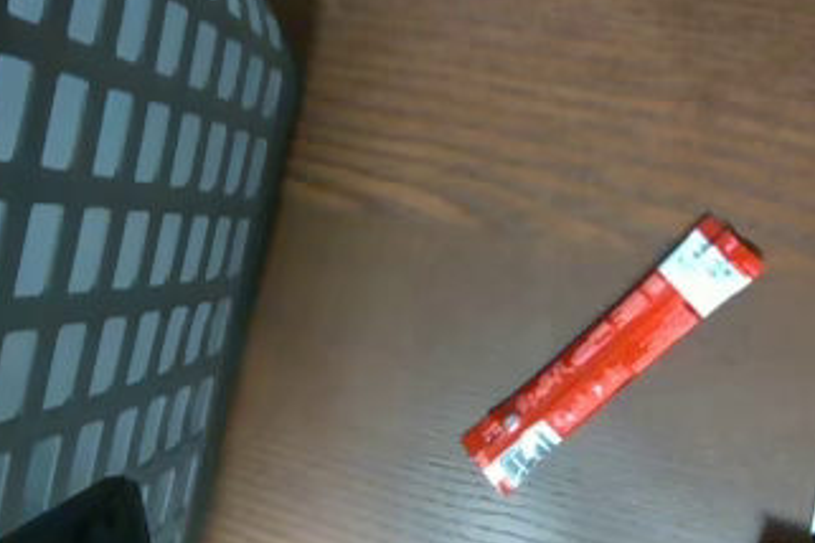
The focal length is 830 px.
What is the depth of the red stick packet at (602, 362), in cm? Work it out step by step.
Real size ≈ 15.8 cm
Edge pixels: (483, 470), (740, 239)
Apparent size = √((740 - 483)² + (470 - 239)²) = 346 px
Distance = focal length × real size / apparent size = 830 × 15.8 / 346 = 37.9 cm
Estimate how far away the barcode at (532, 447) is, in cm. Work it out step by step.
Real size ≈ 3.1 cm
Edge pixels: (506, 474), (551, 429)
Apparent size = √((551 - 506)² + (474 - 429)²) = 64 px
Distance = focal length × real size / apparent size = 830 × 3.1 / 64 = 40.2 cm
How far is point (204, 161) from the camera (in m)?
0.313
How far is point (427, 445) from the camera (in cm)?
39.8
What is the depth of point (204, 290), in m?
0.339
